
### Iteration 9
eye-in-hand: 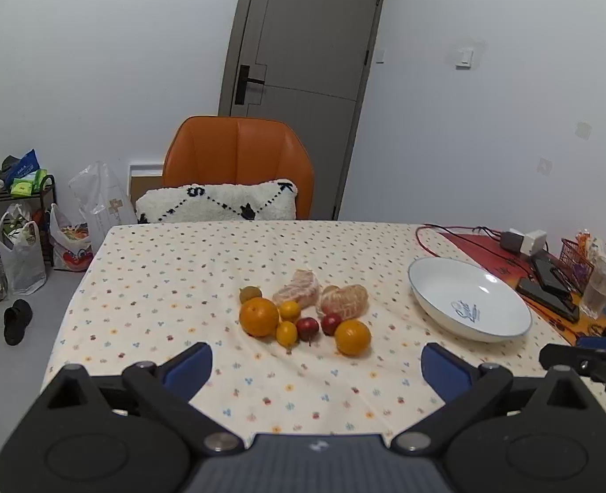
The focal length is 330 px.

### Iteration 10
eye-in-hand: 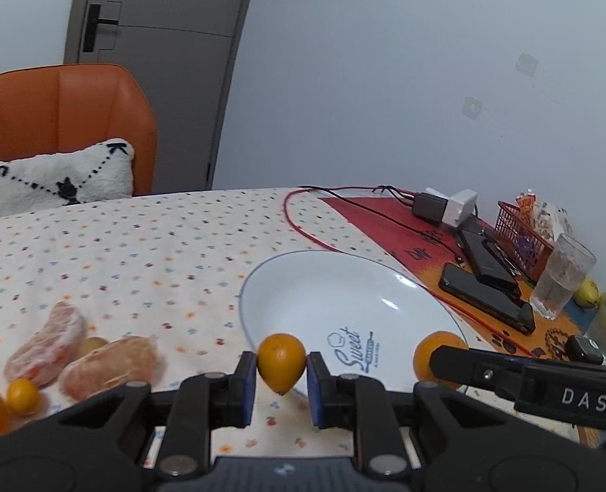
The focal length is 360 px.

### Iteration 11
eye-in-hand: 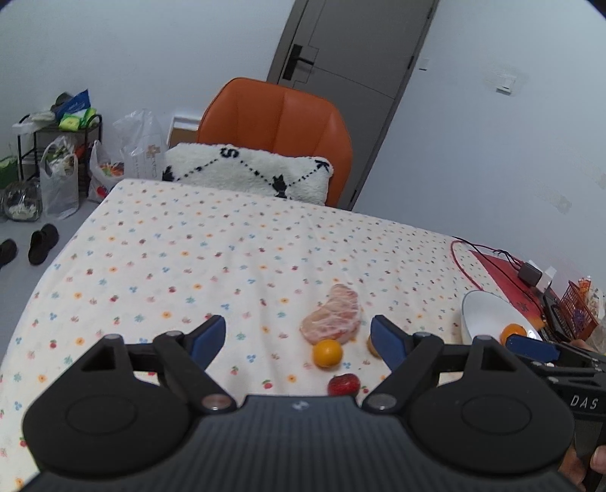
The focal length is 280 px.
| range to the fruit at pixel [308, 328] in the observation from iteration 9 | 34.4 centimetres. |
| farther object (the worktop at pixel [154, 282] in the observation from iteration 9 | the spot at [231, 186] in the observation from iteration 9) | The spot at [231, 186] in the observation from iteration 9. |
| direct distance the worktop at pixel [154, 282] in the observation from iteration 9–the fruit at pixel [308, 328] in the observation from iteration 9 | 21.3 centimetres. |
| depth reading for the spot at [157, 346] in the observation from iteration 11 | 8.5 centimetres. |
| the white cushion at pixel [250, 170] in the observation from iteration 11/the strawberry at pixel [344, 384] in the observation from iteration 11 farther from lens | The white cushion. |
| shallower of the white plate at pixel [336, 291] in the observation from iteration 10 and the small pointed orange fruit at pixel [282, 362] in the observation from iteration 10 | The small pointed orange fruit. |
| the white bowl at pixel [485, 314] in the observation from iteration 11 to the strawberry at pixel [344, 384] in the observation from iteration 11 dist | 28.1 centimetres. |
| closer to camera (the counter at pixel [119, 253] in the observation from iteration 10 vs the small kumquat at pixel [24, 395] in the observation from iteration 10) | The small kumquat. |
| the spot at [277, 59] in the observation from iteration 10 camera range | 144.4 centimetres. |
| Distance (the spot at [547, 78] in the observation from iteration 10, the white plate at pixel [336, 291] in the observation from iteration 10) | 77.5 centimetres. |
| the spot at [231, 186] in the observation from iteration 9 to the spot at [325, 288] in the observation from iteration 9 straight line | 60.3 centimetres. |
